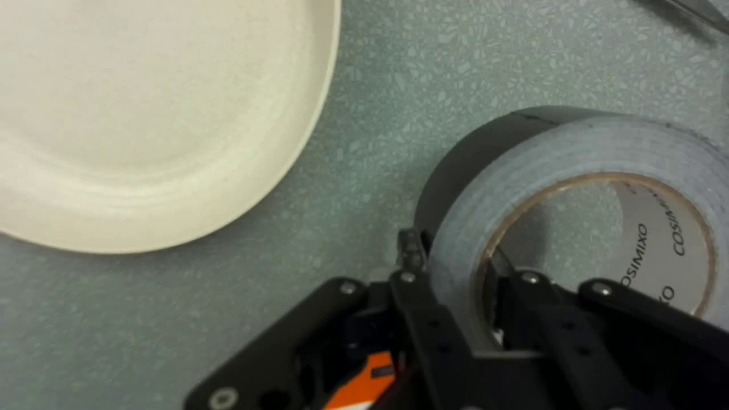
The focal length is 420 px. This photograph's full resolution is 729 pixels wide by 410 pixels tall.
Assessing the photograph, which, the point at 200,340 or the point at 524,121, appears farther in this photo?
the point at 200,340

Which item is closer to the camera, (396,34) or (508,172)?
(508,172)

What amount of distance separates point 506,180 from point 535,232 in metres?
0.13

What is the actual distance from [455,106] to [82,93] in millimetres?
200

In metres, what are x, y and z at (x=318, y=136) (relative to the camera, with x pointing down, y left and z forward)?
(-0.039, 0.027, 0.235)

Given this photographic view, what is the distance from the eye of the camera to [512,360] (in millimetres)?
94

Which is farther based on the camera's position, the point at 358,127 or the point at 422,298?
the point at 358,127

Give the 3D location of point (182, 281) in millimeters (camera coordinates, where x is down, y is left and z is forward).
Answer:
(49, 121, 275)

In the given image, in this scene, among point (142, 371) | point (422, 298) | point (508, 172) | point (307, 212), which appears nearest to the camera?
point (422, 298)

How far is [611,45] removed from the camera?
214mm

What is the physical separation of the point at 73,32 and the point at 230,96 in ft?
0.27

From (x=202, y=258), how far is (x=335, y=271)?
0.09 m

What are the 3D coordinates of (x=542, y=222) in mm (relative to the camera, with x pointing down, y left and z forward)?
(10, -106, 252)

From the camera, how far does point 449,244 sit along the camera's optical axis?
150 millimetres

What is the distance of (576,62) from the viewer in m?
0.22

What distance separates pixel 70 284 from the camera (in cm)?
27.7

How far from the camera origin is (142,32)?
0.21m

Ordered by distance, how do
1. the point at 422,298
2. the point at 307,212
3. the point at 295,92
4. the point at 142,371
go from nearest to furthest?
the point at 422,298, the point at 295,92, the point at 307,212, the point at 142,371

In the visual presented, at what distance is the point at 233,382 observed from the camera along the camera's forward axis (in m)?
0.09

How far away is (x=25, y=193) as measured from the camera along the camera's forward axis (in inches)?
9.24

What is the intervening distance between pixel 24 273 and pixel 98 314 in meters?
0.05

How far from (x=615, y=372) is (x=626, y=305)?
3.8cm

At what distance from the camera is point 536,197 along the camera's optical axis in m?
0.14
